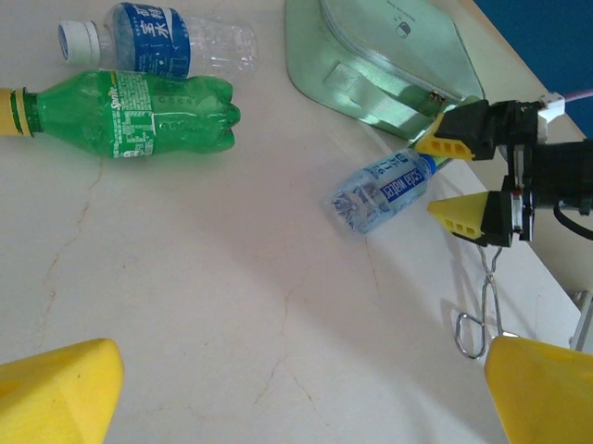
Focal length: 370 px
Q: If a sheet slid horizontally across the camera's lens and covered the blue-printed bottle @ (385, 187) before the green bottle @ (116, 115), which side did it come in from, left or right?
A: right
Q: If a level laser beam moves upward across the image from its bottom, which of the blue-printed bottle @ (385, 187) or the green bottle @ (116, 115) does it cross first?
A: the blue-printed bottle
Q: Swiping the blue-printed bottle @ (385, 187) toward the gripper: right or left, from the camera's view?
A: left
